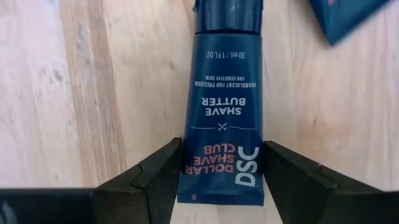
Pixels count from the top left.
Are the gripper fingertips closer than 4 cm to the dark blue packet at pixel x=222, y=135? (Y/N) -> Y
